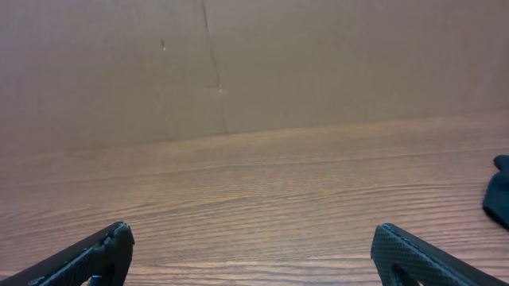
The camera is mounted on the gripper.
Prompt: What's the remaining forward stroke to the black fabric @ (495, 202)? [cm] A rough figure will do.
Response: 19 cm

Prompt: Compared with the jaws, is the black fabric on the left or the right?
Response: right

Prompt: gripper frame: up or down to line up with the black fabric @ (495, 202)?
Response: down

